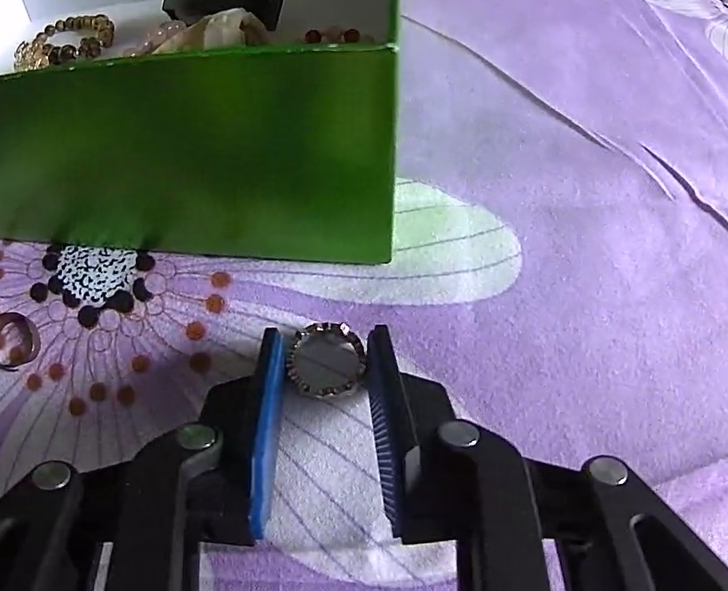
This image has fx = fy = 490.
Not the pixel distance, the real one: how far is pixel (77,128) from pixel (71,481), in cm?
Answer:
8.6
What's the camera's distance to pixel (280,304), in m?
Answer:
0.142
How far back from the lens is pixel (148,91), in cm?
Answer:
9.4
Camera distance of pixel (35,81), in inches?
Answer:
3.6
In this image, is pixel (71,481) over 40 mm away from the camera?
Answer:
Yes
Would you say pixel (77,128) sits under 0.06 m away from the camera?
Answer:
No
